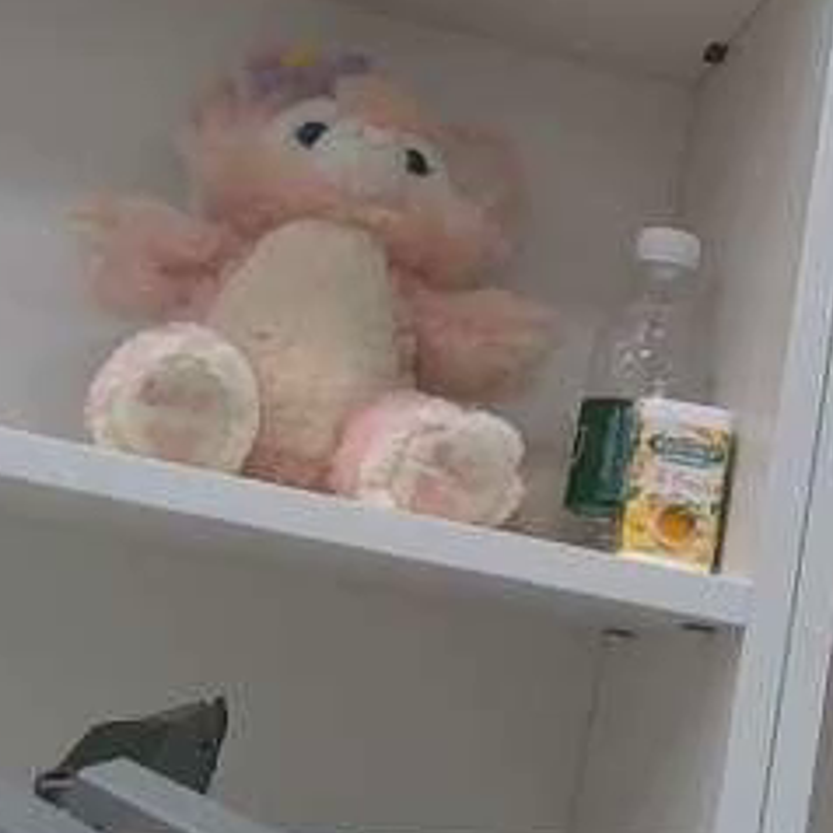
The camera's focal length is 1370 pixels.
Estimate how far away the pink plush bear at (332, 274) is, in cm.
68.6
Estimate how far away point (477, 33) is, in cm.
83.6
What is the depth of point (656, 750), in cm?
64.4
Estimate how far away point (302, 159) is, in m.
0.706
